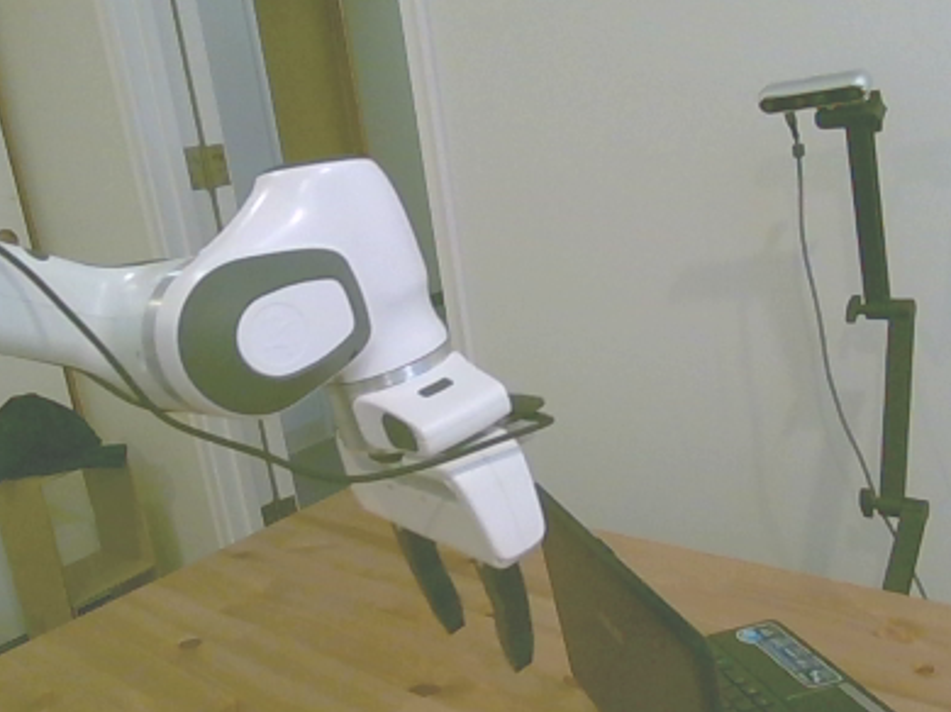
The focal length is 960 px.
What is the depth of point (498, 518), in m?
0.559
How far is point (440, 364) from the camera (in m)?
0.596
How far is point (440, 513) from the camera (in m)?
0.607
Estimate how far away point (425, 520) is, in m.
0.630
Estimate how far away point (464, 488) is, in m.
0.552
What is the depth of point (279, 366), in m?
0.513
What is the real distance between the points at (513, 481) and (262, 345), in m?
0.165
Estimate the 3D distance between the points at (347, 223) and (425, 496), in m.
0.180
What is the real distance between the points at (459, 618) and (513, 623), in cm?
9.8
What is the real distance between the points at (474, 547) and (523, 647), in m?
0.097
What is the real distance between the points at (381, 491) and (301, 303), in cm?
19.5
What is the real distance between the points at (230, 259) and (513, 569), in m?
0.261
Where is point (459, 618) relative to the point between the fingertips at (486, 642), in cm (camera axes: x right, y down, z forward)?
-2.1, -0.9, 3.4
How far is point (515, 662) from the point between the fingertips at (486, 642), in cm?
4.8
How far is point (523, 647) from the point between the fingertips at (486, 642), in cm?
5.0
